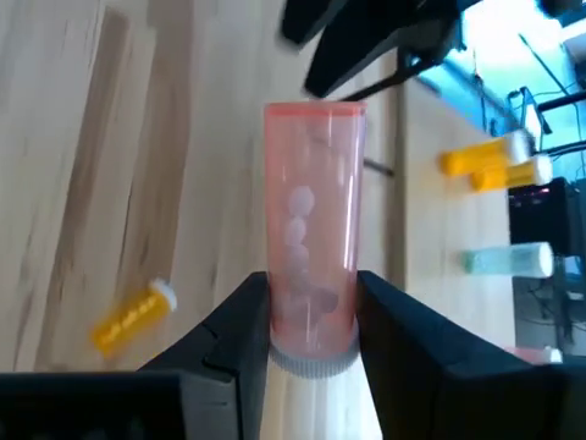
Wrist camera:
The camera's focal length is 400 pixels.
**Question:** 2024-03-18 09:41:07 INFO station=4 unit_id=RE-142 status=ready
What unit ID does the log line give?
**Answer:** The log line gives the unit ID as RE-142.

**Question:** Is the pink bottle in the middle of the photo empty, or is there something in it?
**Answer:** It isn't empty; a few small roundish pieces can be seen inside it.

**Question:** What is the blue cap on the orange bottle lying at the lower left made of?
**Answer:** The cap on that orange bottle is white, not blue, and its material can't be confirmed from the photo.

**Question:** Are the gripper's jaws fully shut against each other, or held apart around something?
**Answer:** The jaws are partly open, held apart by the bottle they are gripping.

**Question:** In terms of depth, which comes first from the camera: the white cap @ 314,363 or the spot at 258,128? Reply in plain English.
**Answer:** The nearer one is the white cap @ 314,363.

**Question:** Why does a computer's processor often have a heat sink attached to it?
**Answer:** A heat sink draws heat away from the processor so that it doesn't overheat.

